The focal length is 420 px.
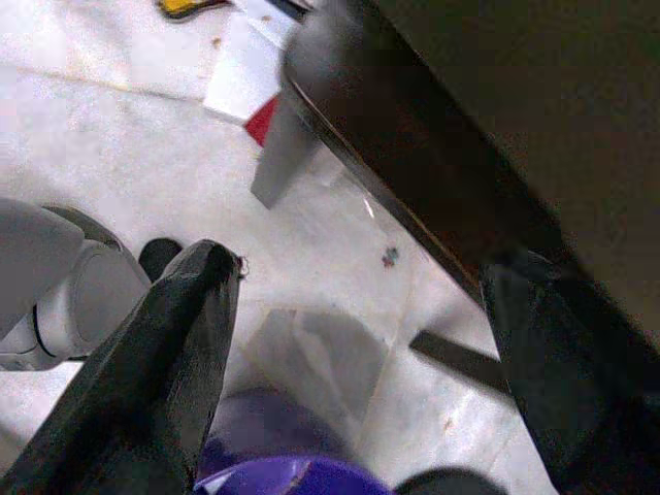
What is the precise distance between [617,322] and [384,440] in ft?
2.248

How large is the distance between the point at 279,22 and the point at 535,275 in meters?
0.592

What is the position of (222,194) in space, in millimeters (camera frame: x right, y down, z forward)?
(-157, -75, 621)

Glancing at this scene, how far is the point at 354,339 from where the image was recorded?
2.192ft

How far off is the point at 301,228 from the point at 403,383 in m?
0.303

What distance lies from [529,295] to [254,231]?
1.875 ft

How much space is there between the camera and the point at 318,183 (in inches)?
25.44

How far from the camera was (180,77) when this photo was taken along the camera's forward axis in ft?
1.994

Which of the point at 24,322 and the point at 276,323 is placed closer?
the point at 24,322

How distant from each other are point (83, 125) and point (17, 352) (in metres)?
0.416

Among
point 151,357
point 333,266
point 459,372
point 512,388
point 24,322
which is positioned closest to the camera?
point 151,357

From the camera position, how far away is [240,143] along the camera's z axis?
2.056 feet

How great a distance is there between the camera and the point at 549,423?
0.250ft

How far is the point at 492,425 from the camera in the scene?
0.726 meters

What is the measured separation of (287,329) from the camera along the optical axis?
64.5 centimetres

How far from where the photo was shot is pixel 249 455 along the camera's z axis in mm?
371

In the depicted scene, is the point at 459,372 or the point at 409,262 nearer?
the point at 459,372

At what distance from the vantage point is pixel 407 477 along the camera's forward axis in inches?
27.24

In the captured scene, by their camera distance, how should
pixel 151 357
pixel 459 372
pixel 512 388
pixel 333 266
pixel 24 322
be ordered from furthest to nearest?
1. pixel 333 266
2. pixel 459 372
3. pixel 24 322
4. pixel 512 388
5. pixel 151 357

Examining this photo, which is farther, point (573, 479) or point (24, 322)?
point (24, 322)

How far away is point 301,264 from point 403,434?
1.076 feet

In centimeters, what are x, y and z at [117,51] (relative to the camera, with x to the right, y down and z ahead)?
(-29.7, -27.4, 59.1)

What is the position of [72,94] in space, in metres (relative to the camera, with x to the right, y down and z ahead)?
(-0.355, -0.210, 0.583)
